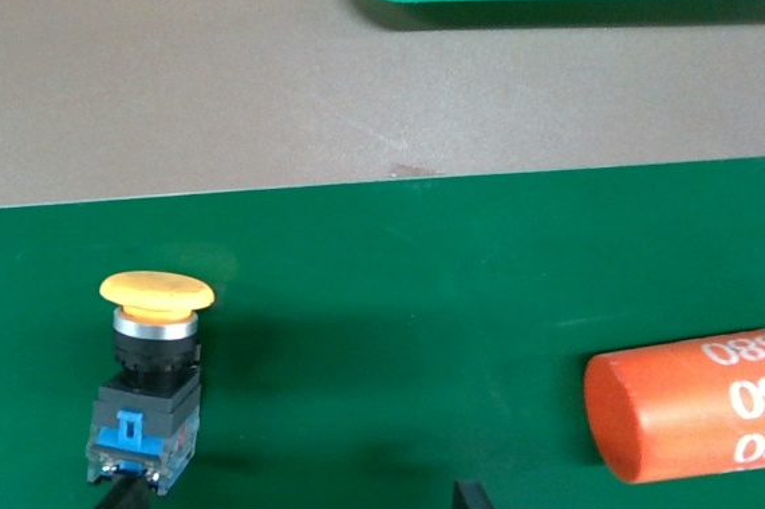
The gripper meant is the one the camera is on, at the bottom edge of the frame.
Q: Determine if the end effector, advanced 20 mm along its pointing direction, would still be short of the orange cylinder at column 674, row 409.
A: no
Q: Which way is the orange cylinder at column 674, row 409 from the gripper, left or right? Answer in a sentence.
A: Relative to the end effector, the orange cylinder at column 674, row 409 falls on the right.
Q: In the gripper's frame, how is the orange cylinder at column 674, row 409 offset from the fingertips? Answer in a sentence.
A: Measured from the fingertips in the gripper's frame, the orange cylinder at column 674, row 409 lies 122 mm right, 24 mm up and 9 mm forward.
